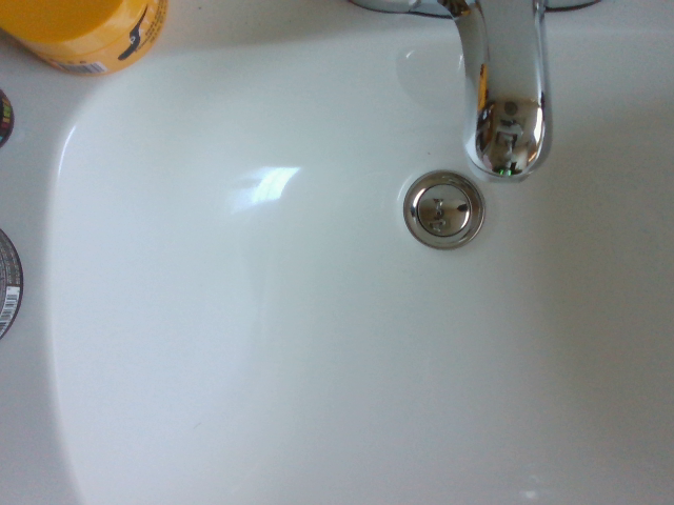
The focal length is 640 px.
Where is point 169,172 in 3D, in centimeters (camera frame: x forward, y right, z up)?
(29.7, -7.8, 3.5)

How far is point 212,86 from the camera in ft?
0.970

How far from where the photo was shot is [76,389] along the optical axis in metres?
0.293

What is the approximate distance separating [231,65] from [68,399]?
0.170 m

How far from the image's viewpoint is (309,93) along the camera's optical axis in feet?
0.967

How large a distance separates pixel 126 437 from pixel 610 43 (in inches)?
11.19

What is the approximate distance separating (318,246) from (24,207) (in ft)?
0.446

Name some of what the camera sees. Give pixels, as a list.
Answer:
- round metal drain [448, 208]

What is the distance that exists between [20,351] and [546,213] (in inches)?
9.77

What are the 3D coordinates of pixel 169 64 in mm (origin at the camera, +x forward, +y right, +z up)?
(296, -78, 84)

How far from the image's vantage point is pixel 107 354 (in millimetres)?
294

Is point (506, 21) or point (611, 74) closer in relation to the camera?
point (506, 21)

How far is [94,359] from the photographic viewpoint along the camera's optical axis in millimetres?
294

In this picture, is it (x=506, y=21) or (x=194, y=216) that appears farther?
(x=194, y=216)

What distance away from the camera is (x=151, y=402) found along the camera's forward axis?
292 mm

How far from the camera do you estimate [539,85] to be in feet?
0.749

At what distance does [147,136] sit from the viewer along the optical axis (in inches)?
11.66

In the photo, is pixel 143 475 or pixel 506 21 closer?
pixel 506 21
